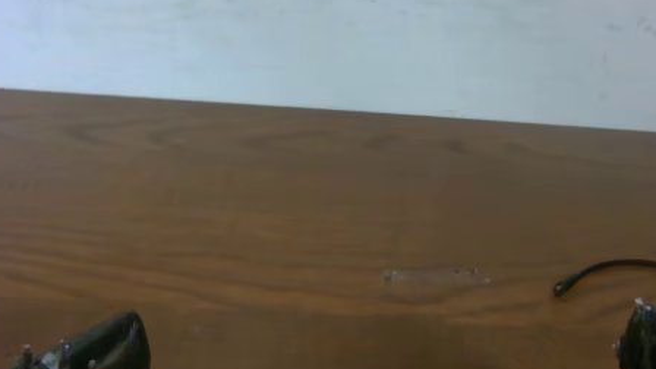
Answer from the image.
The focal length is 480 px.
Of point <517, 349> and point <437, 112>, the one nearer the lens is point <517, 349>.
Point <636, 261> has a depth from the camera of 36.7 cm.
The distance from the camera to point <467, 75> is 58.1 cm.
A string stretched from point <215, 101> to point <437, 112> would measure 28.8 cm.
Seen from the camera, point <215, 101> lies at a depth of 63.6 cm.
